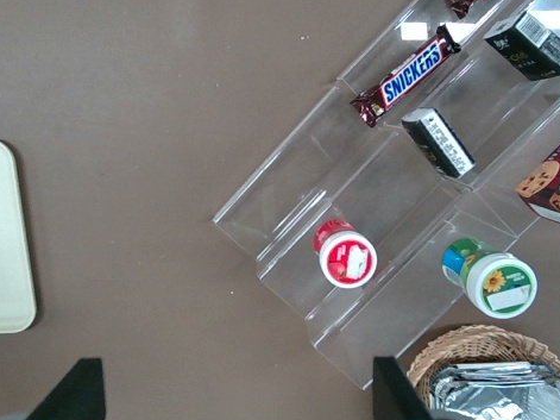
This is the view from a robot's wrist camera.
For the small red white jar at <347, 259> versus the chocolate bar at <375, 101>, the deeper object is the chocolate bar.
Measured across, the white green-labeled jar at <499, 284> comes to 48 millimetres.
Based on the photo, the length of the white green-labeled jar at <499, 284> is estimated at 88 millimetres.
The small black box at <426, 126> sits 438 millimetres from the camera.
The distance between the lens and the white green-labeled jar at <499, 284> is 386 millimetres.
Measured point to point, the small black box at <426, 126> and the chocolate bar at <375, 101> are 77 millimetres apart.
